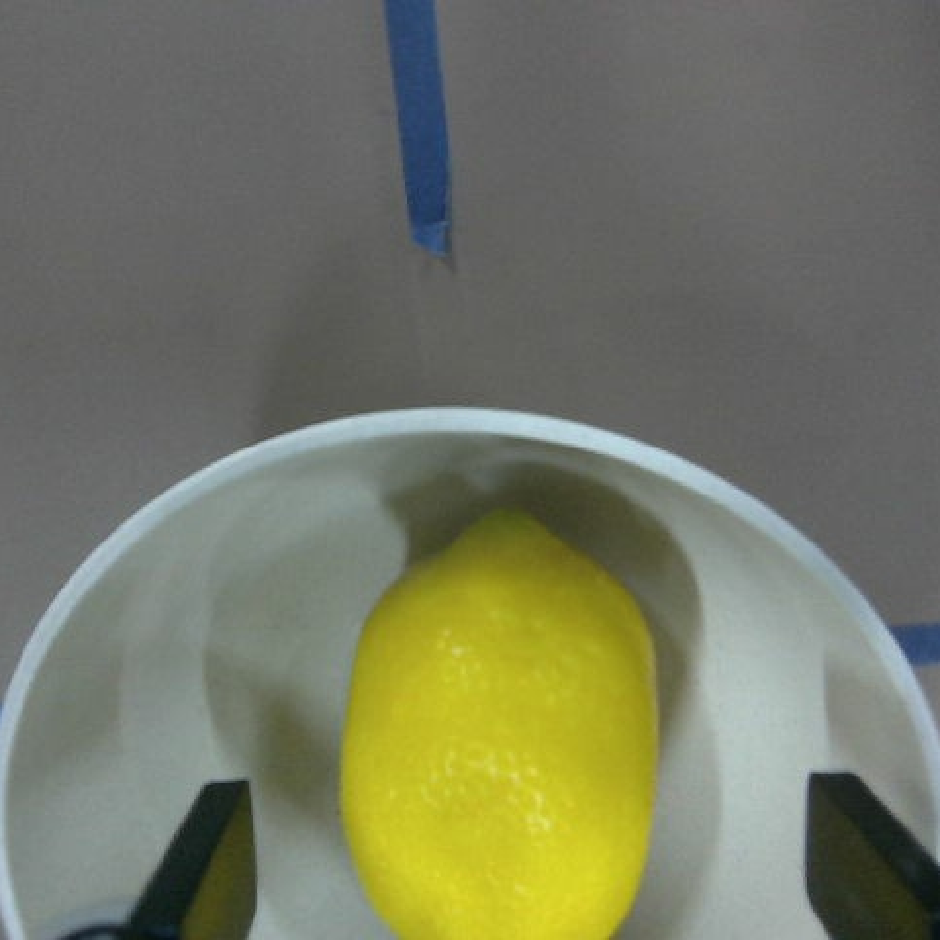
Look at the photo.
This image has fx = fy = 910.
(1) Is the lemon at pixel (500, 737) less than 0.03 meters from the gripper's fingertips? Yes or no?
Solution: Yes
